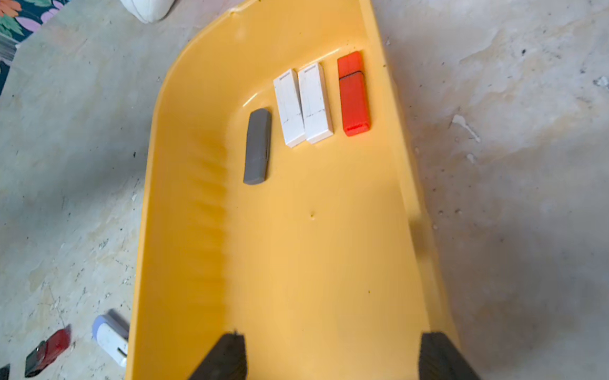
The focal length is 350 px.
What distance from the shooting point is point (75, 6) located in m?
0.598

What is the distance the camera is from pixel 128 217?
0.344 m

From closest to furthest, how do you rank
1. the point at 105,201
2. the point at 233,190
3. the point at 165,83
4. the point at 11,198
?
the point at 165,83, the point at 233,190, the point at 105,201, the point at 11,198

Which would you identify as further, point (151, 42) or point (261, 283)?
point (151, 42)

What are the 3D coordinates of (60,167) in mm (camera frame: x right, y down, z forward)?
(-305, -29, 455)

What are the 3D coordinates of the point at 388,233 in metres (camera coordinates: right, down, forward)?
(0.046, 0.021, 0.194)

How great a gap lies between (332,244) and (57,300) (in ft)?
1.051

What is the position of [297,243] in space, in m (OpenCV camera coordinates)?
(-0.004, 0.030, 0.226)

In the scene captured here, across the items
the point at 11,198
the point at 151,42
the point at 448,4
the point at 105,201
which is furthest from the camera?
the point at 11,198

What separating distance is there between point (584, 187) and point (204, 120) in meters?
0.231

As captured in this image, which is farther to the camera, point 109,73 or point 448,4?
point 109,73

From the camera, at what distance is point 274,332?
0.221 meters

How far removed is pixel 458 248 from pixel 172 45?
34.6 cm

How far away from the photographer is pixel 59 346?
1.127ft

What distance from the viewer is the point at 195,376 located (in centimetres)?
7.9

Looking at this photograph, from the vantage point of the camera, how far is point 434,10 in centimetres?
21.1

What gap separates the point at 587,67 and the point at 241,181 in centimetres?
21.6

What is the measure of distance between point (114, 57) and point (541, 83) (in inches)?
18.77

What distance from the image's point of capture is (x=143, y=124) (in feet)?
1.223

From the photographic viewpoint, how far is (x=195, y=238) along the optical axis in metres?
0.235

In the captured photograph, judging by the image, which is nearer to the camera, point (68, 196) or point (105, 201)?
point (105, 201)

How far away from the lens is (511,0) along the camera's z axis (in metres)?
0.186

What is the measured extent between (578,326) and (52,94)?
664 mm
